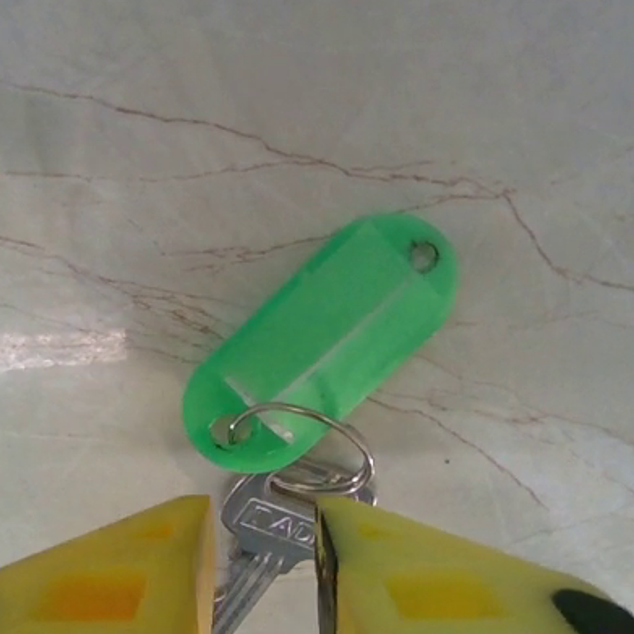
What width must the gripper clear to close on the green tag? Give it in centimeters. 2.1 cm
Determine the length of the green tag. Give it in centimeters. 4.9 cm
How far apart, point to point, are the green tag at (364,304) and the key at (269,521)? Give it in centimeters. 4.3 cm
